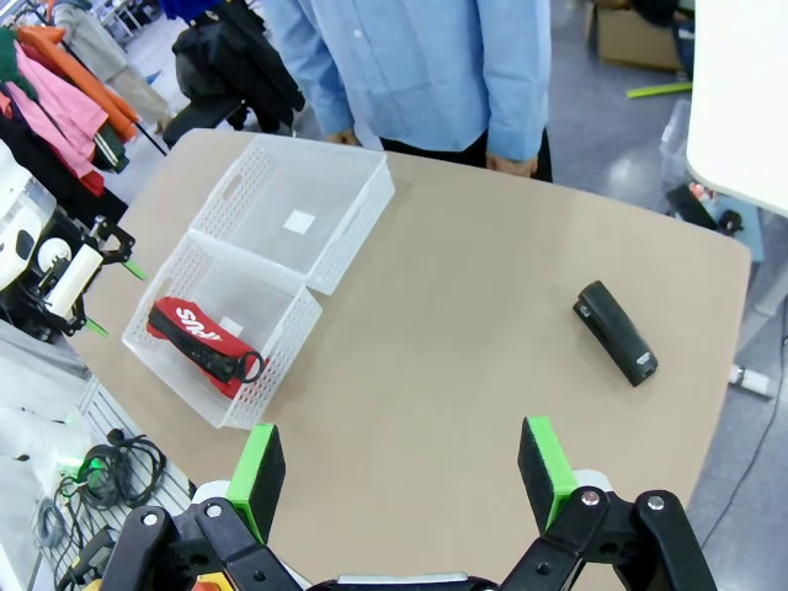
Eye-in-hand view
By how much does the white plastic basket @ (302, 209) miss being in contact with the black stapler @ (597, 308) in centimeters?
29.6 centimetres
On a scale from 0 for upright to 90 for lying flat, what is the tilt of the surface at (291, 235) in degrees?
89°
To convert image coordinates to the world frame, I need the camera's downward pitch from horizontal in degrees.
57°
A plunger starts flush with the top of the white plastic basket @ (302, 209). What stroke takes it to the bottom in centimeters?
7.3 centimetres
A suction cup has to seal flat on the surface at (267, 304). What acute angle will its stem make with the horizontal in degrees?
89°
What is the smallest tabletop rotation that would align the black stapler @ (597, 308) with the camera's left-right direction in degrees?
63°
